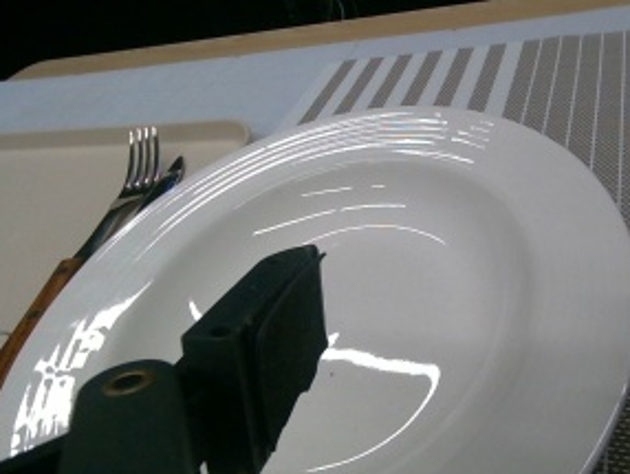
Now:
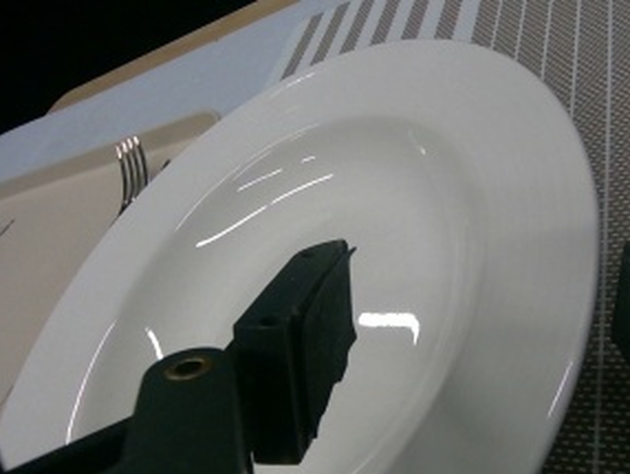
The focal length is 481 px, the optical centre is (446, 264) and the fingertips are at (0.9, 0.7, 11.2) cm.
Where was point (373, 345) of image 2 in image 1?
[379, 389]
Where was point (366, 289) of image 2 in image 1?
[385, 330]
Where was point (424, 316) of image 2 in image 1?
[448, 366]
